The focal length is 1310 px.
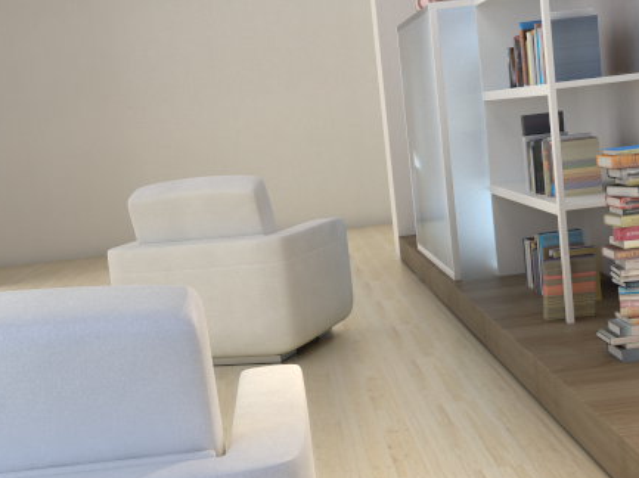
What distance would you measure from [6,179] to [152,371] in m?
10.6

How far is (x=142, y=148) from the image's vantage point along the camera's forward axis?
40.1 ft

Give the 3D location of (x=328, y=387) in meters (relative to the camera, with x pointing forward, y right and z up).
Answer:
(5.22, 0.03, -0.59)

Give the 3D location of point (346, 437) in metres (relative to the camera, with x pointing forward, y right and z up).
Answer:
(4.38, 0.09, -0.67)

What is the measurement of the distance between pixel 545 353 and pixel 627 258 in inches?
20.1

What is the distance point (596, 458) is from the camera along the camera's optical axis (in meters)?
3.74

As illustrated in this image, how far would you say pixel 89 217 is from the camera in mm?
12254

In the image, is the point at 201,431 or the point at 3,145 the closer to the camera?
the point at 201,431

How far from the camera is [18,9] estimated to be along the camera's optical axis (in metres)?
12.1

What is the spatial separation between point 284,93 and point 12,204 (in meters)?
2.74

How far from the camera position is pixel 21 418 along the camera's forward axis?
201cm

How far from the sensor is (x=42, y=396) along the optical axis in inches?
78.5

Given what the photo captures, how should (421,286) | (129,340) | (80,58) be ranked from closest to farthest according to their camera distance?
1. (129,340)
2. (421,286)
3. (80,58)

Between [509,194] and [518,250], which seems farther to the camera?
[518,250]

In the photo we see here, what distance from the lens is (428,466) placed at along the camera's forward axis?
3.91 meters

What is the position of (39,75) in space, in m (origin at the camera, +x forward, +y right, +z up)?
(12.12, -2.60, 1.50)

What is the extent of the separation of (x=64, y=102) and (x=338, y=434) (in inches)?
328

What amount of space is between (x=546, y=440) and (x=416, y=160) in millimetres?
3968

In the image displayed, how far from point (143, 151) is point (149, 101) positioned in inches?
18.3

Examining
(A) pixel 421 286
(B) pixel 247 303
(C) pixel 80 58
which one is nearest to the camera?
(B) pixel 247 303

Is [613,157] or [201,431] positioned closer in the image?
[201,431]

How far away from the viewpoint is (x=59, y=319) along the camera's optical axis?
1.98 meters

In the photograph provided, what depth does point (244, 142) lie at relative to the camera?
12.2 metres
